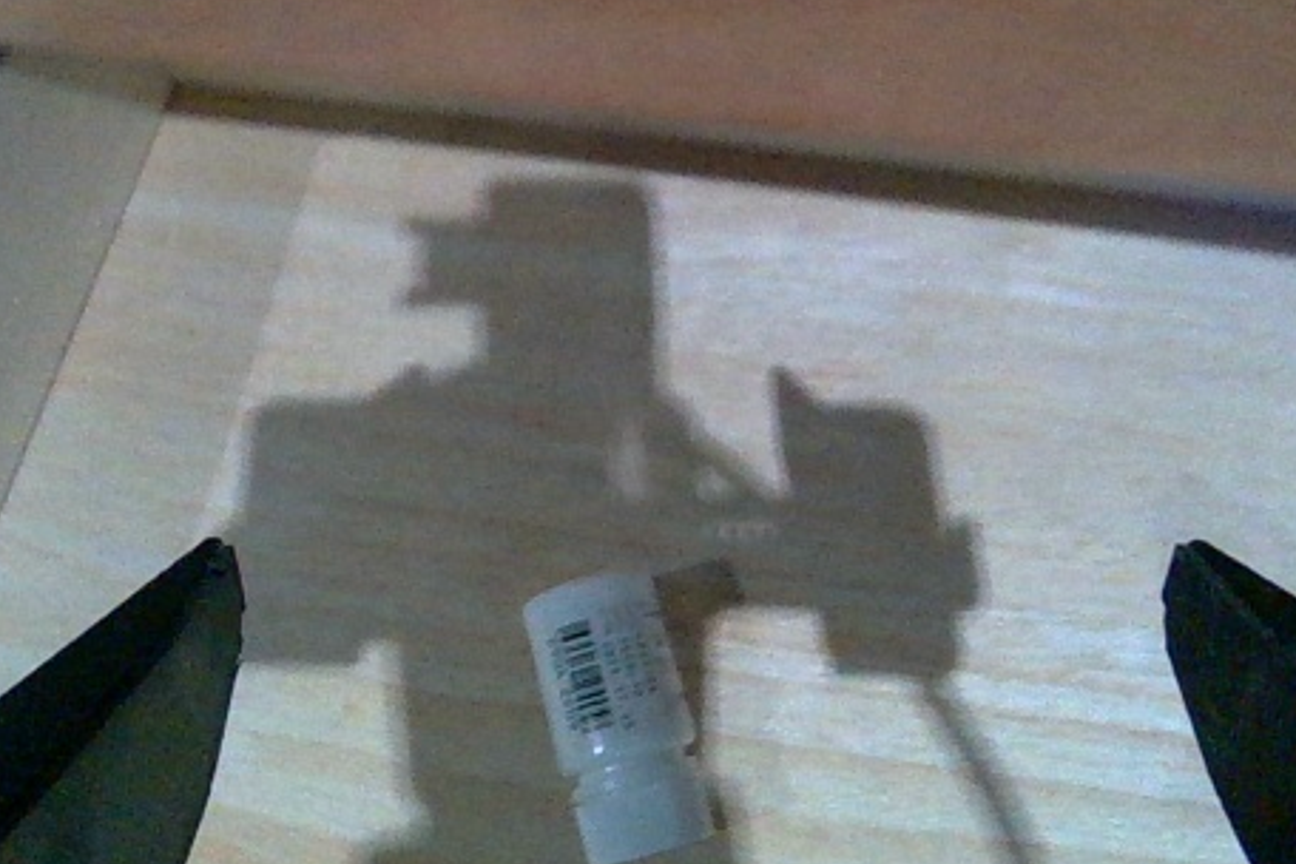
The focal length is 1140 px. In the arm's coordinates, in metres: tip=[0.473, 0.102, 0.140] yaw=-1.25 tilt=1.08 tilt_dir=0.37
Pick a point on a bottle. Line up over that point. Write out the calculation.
Bottle: at (615, 717)
Where the gripper would land: (710, 829)
Gap right in the image ≈ -0.019 m
Gap up in the image ≈ 0.020 m
Image right, in the arm's axes = (cos(yaw), sin(yaw)) = (cos(-1.25), sin(-1.25)) = (0.315, -0.949)
Image up, in the arm's axes = (-sin(yaw), cos(yaw)) = (0.949, 0.315)
Move = gap right × image right + gap up × image up = -0.019 × (0.315, -0.949) + 0.020 × (0.949, 0.315) = (0.013, 0.024) m
Goal = tip + move = (0.473, 0.102) + (0.013, 0.024) = (0.486, 0.126) m
Distance to move = √(0.013² + 0.024²) = 0.027 m
Lined up before moving (within 0.02 m)? 0.027 ≥ 0.02, so no
